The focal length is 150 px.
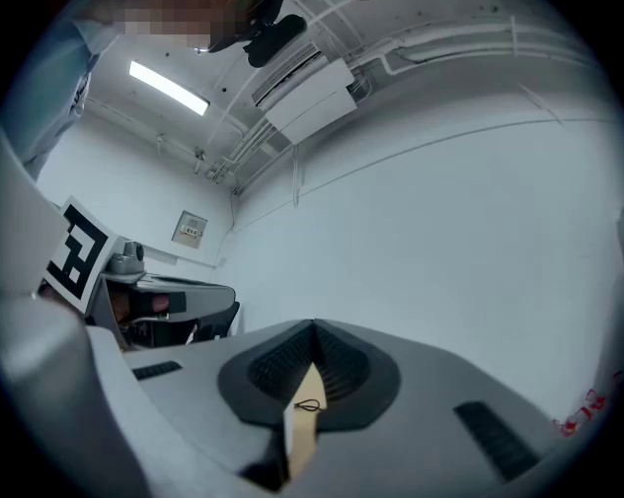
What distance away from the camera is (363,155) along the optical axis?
105.1cm

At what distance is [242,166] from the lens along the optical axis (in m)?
2.080

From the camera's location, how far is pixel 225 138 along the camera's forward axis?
1.684 m

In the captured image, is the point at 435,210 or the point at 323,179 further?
the point at 323,179

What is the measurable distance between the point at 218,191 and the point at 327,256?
2434 millimetres

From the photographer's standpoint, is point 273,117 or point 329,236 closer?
point 329,236

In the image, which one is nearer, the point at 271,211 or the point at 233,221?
the point at 271,211

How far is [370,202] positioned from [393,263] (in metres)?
0.421

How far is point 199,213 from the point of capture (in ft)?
6.681

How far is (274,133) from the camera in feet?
5.258

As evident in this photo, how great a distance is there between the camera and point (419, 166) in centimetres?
73.2

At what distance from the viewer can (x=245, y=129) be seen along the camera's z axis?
1548mm

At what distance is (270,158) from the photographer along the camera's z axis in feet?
6.504

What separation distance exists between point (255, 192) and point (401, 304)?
2367 mm

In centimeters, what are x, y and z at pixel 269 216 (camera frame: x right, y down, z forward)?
(-50.1, -37.9, 167.8)

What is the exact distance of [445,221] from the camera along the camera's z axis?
58.1cm

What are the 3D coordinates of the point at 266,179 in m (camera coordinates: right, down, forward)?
(-0.698, -1.046, 2.087)

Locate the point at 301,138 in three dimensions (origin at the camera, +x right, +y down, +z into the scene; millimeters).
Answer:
(-117, -1217, 1416)

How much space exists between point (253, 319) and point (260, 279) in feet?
1.269

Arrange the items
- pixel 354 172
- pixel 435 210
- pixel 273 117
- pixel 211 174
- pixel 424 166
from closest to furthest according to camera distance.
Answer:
pixel 435 210, pixel 424 166, pixel 354 172, pixel 273 117, pixel 211 174

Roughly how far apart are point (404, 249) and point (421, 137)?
2.788ft

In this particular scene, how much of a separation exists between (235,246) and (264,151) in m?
1.447

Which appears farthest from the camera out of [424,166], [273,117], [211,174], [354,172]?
[211,174]
